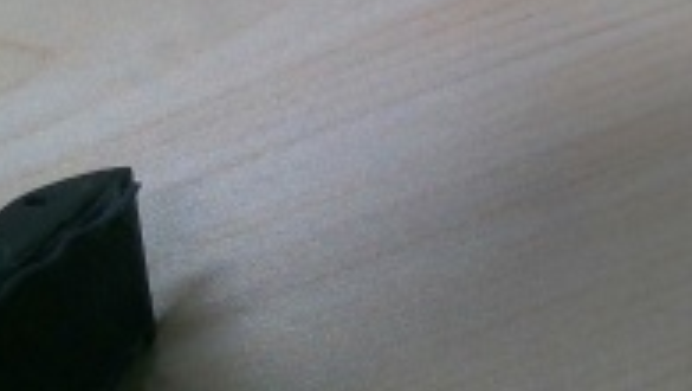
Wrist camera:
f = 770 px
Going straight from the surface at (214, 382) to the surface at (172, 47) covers 52 mm.
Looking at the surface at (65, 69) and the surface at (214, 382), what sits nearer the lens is the surface at (214, 382).
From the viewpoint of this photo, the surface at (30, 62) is 126 mm away.
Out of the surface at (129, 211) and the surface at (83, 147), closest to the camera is the surface at (129, 211).
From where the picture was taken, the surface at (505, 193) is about 108 mm away.
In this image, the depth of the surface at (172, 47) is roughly 124 mm.
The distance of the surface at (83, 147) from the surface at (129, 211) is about 37 mm.
